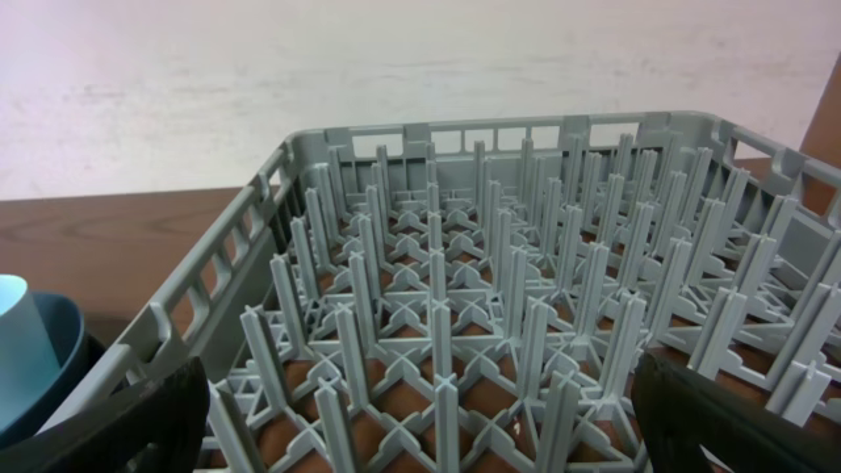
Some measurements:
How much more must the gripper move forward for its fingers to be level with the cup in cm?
14.7 centimeters.

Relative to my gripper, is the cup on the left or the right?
Left.

